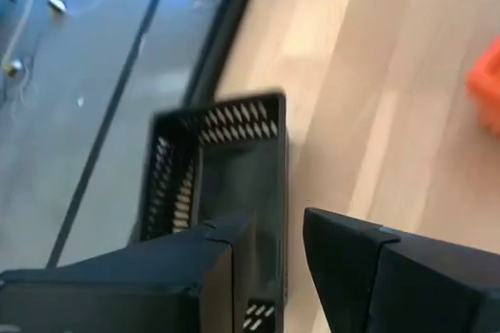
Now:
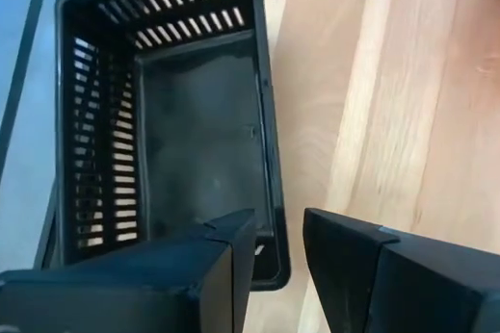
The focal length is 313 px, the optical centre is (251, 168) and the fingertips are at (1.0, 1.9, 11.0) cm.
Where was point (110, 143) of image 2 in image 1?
[174, 206]
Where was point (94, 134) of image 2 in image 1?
[164, 199]
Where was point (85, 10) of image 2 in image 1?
[170, 122]
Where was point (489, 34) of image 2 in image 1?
[471, 156]
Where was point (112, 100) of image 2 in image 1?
[179, 175]
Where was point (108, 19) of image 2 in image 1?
[183, 127]
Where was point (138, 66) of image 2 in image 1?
[199, 155]
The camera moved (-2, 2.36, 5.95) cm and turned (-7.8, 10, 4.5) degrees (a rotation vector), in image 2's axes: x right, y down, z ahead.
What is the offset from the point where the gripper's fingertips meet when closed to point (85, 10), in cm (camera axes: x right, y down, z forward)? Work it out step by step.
Same point in image 1: (170, 122)
Lens distortion: small
Without the rotation = (170, 122) rotated by (7.8, -10, -4.5) degrees = (99, 82)
Shift in y = 82 - 10 = 72 px
Pixels from centre = 82 - 168 = -86 px
Depth = (focal length · move down - pixels from centre · move ahead) / shift = (313 · 2.36 - (-86) · 5.95) / 72 = (738.68 - (-511.7)) / 72 = 1250.38 / 72 = 17.4 cm
Right of the camera ≈ -9.4 cm
Down from the camera ≈ -9.0 cm
From the fingertips = (right, down, depth) - fingertips = (-9.4, -9.0, 17.4) - (1.0, 1.9, 11.0) = (-10.4, -10.9, 6.4) cm
If I closed now, would that point be between the fingertips? no
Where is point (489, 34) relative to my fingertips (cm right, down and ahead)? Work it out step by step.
Same point in image 1: (471, 156)
Lens distortion: small
Without the rotation = (471, 156) rotated by (7.8, -10, -4.5) degrees = (398, 102)
Shift in x = 398 - 489 = -91 px
Pixels from centre = 398 - 251 = 147 px
Depth = (focal length · move right - pixels from centre · move ahead) / shift = (313 · (-2) - 147 · 5.95) / (-91) = (-626 - 874.65) / (-91) = -1500.65 / (-91) = 16.5 cm
Right of the camera ≈ 12.7 cm
Down from the camera ≈ -7.2 cm
From the fingertips = (right, down, depth) - fingertips = (12.7, -7.2, 16.5) - (1.0, 1.9, 11.0) = (11.7, -9.1, 5.5) cm
If I closed now, would that point be between the fingertips? no
